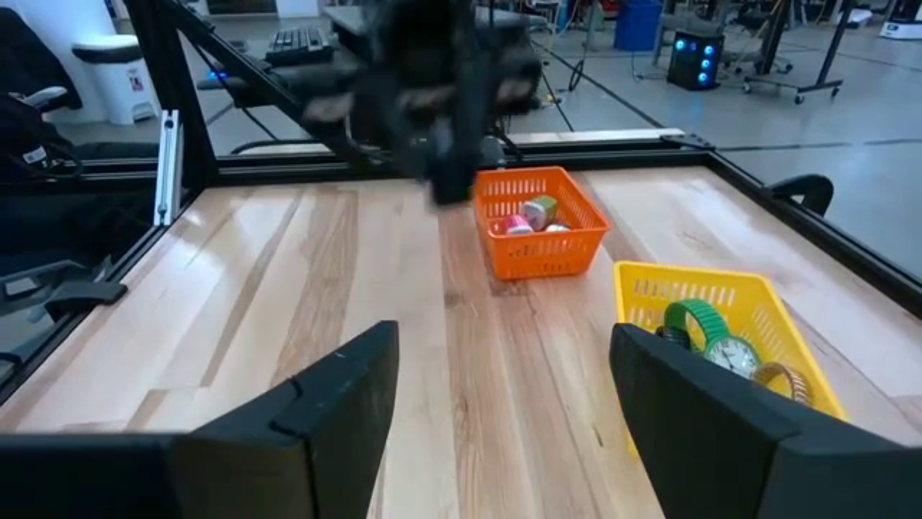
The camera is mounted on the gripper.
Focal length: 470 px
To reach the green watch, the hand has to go right.
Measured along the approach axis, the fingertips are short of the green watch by 18.1 centimetres.
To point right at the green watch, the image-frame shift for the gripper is down.
